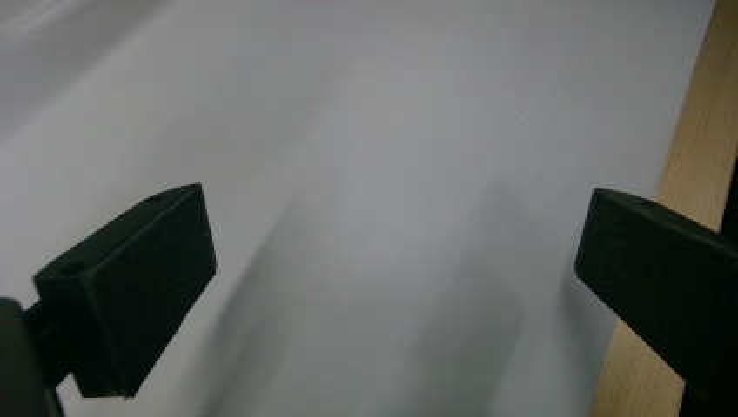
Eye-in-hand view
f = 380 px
Input: Looking at this photo, what's the depth of the surface at (x=347, y=296)?
Output: 11.4 centimeters
Input: Find the distance between the surface at (x=47, y=61) and the surface at (x=345, y=132).
Output: 12.4 centimeters
Input: Distance between the surface at (x=594, y=318) and the surface at (x=347, y=296) please
Output: 7.4 centimeters
Input: For the log: distance between the surface at (x=67, y=231) and the surface at (x=510, y=235)?
Output: 14.4 centimeters
Input: Is the surface at (x=47, y=61) located more distant from the camera compared to the surface at (x=510, y=235)? (yes/no)
Output: yes
